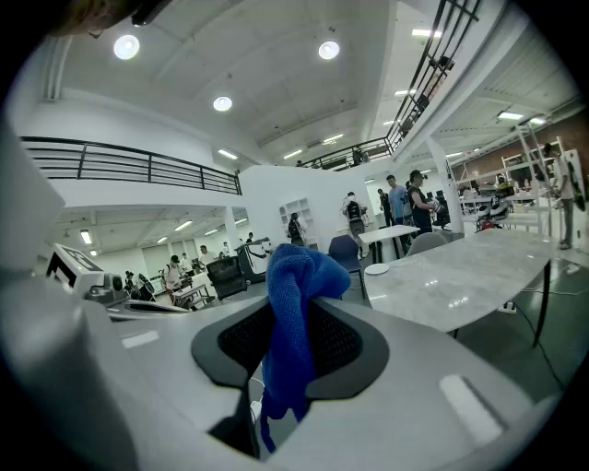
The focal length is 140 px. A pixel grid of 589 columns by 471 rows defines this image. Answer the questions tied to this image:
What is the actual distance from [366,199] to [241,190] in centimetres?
420.9

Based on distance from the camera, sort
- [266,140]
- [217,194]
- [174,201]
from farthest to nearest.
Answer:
[266,140] > [217,194] > [174,201]

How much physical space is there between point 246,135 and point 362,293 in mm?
7647

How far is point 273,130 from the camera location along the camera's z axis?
585.5 centimetres

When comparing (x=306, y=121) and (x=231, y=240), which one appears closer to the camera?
(x=231, y=240)

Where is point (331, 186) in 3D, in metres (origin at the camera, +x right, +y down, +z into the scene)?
(1.061, -1.403, 3.817)

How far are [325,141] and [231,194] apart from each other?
6.179 m

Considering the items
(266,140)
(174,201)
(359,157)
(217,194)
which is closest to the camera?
(174,201)

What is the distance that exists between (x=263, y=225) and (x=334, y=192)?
2.476 metres

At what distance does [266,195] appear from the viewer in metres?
4.430

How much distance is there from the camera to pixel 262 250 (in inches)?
143.91

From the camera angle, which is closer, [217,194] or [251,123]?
[217,194]

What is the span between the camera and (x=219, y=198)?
386.0 cm

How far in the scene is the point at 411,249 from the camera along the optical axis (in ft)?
3.219

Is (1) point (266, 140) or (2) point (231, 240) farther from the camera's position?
(1) point (266, 140)

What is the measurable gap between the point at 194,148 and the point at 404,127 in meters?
6.695

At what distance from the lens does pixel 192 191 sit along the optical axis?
302.4 centimetres

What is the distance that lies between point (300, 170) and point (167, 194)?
3.587 m

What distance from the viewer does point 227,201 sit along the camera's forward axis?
4113 mm

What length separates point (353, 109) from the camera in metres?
4.805

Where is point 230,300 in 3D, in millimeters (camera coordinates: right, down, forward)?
(-1398, 1431, 2780)

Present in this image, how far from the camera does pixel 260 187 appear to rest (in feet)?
14.782

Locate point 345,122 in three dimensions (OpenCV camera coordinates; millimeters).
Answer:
(2617, -5806, 5745)
